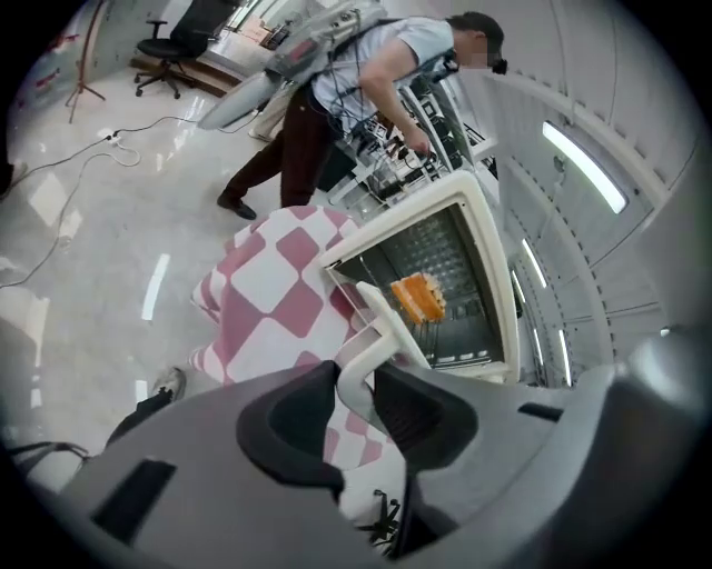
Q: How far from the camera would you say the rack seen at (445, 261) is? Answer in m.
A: Estimated at 0.438 meters.
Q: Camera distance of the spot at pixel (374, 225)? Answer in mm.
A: About 214 millimeters.
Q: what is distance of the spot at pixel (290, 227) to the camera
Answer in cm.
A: The camera is 28.5 centimeters from the spot at pixel (290, 227).
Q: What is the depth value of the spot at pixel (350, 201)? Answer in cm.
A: It's 213.9 centimeters away.
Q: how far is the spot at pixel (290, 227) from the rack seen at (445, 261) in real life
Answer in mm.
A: 405 millimeters
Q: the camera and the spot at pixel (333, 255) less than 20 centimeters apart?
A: no
